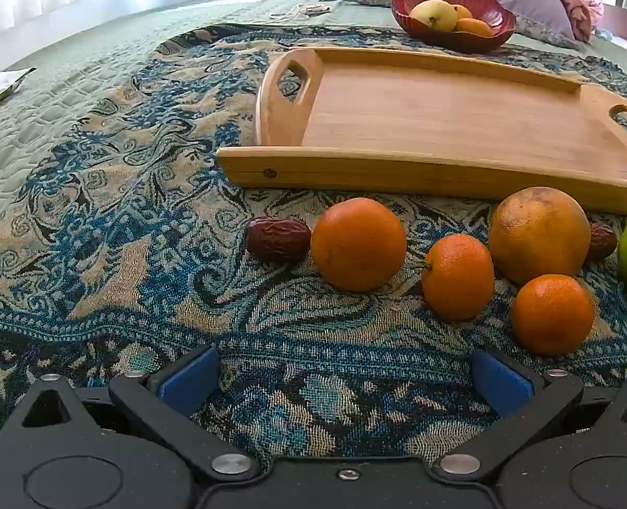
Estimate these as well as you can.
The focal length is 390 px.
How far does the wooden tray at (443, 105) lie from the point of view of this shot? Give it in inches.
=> around 12.0 in
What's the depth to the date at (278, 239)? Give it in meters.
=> around 0.168 m
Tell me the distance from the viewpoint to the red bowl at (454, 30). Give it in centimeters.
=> around 52.2 cm
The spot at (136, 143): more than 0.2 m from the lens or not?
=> yes
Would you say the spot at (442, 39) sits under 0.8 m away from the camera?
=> yes
